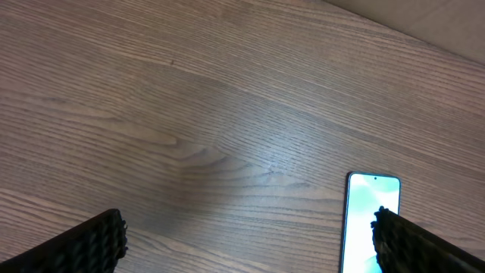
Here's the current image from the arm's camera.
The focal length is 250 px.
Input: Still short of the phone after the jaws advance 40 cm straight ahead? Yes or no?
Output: No
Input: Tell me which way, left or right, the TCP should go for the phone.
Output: right
